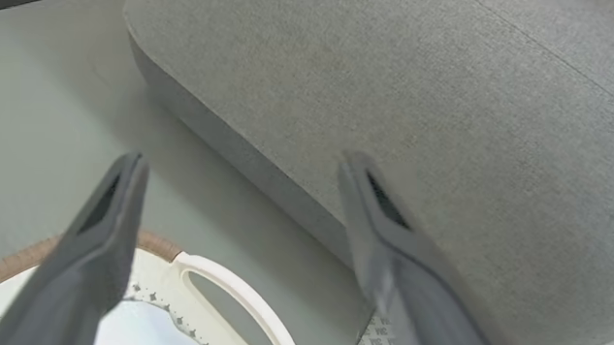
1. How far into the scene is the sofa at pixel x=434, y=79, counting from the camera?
The range from the camera to the sofa at pixel x=434, y=79 is 14.3 in.
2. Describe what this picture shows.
Two gray gripper fingers reach over a gray floor, with a large gray fabric-covered piece of furniture, probably a sofa, on the right and part of a white plastic container with a handle at the lower left.
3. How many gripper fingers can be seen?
Two.
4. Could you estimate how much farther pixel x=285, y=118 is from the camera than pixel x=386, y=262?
Compared with pixel x=386, y=262, pixel x=285, y=118 is farther from the lens by 13.7 in.
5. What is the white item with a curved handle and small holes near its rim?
It looks like a white plastic basket or basin.
